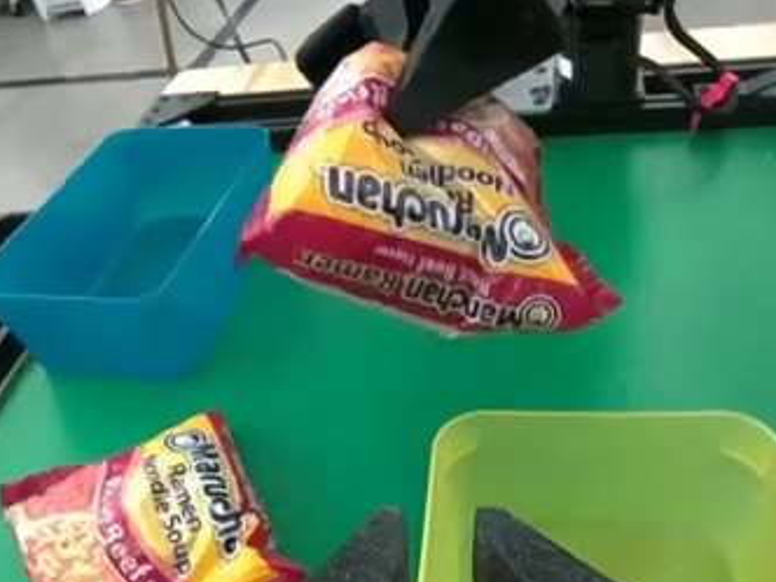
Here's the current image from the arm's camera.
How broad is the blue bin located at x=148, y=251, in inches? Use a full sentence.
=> To fit around the blue bin located at x=148, y=251, the fingers should spread 8.1 in.
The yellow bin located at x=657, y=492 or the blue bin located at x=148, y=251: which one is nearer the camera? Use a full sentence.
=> Of the yellow bin located at x=657, y=492 and the blue bin located at x=148, y=251, nearest the camera position is the yellow bin.
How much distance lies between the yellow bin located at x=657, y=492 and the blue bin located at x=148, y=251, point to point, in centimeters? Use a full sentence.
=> A straight line from the yellow bin located at x=657, y=492 to the blue bin located at x=148, y=251 would be 38.6 cm long.
